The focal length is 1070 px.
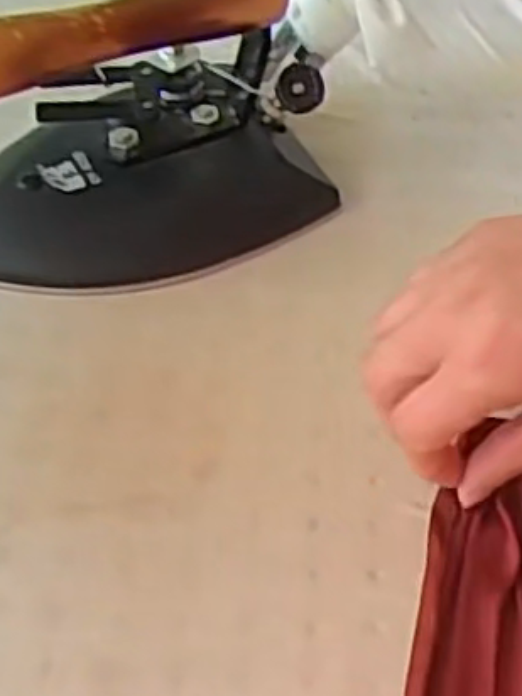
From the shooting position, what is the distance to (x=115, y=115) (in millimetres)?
529

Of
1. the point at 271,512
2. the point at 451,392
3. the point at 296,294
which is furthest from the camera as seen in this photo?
the point at 296,294

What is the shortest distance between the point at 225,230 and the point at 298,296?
0.052 m

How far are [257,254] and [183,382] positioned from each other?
0.086 meters

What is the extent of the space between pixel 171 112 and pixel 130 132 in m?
0.033

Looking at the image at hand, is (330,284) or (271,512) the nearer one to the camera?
(271,512)

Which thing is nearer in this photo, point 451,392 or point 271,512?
point 451,392

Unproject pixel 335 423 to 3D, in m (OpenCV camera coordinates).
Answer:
(0.034, 0.034, 0.479)

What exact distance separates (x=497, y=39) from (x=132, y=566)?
16.02 inches

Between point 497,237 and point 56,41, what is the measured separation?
0.208 metres

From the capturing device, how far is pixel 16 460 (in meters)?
0.466

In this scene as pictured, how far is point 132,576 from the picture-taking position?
1.416 feet

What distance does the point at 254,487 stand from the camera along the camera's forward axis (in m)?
0.458

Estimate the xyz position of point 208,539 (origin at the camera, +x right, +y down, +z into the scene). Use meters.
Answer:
(-0.021, 0.078, 0.441)

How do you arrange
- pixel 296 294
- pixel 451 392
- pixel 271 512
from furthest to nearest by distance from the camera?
pixel 296 294
pixel 271 512
pixel 451 392

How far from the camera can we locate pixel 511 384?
1.214 feet

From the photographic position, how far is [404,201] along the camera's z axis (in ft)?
1.853

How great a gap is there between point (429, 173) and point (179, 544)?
25.8 centimetres

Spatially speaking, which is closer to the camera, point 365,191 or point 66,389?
point 66,389

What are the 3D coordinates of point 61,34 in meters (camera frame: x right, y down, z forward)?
(-0.084, -0.134, 0.467)

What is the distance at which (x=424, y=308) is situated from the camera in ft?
1.315

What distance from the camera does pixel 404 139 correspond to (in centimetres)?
60.0

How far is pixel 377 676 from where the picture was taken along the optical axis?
0.406 meters
